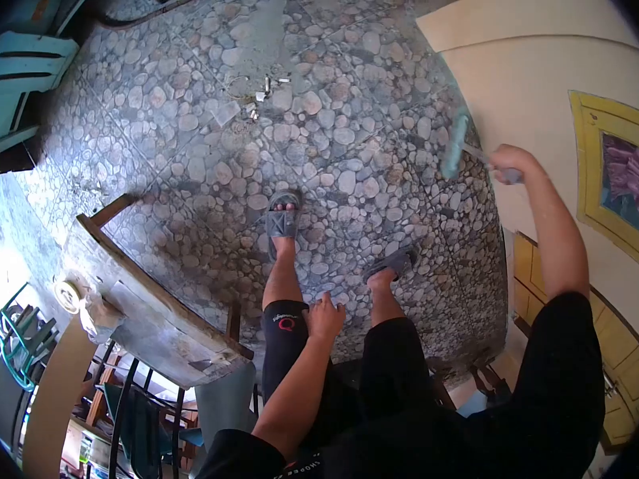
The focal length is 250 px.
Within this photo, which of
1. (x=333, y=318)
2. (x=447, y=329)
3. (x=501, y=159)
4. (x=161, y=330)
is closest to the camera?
(x=501, y=159)

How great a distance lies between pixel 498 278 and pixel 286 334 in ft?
5.88

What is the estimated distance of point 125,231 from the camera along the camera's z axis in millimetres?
845

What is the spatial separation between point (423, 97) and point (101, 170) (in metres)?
1.38

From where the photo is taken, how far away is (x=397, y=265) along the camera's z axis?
1.10 meters

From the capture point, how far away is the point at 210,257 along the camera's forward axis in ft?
3.20

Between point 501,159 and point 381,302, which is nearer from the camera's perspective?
point 501,159

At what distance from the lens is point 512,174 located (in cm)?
32.6

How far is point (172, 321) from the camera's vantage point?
698 millimetres

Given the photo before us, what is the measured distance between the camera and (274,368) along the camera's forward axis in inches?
18.36

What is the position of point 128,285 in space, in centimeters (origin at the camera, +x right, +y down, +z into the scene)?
(-60.8, 15.3, 60.1)

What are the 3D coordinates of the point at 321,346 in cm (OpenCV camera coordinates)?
(0.4, 22.0, 46.9)

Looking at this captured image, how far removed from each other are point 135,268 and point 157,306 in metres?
0.15

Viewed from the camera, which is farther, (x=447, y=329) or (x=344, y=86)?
(x=447, y=329)

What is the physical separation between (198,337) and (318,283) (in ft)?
1.96

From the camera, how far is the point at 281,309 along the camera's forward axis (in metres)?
0.56

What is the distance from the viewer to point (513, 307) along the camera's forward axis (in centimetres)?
175.3

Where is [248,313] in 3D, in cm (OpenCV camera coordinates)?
(-35.1, 37.2, 115.3)

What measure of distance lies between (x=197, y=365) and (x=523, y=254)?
2.04 m

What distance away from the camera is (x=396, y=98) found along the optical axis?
0.80 metres

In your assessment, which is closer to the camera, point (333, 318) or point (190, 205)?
point (333, 318)

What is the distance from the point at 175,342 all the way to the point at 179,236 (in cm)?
43.4

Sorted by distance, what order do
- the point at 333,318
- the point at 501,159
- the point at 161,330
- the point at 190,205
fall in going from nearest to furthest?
1. the point at 501,159
2. the point at 333,318
3. the point at 161,330
4. the point at 190,205
